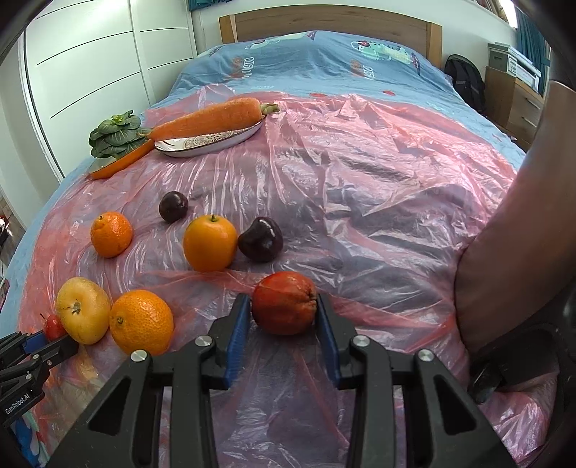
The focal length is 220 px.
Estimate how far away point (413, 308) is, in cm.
11.1
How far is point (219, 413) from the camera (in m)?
0.09
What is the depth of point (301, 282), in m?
0.11
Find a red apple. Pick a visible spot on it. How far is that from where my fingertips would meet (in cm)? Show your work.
Where the fingertips would meet: at (283, 302), depth ~ 12.9 cm
Red apple: at (284, 298), depth ~ 10.4 cm
Ahead = object depth - fingertip depth = 10.4 - 12.9 = -2.5 cm
Right of the fingertips ~ 0.1 cm
Down from the fingertips ~ -0.9 cm
Straight-line distance = sqrt(ahead**2 + right**2 + down**2) = sqrt((-2.5)**2 + 0.1**2 + (-0.9)**2) = 2.7 cm
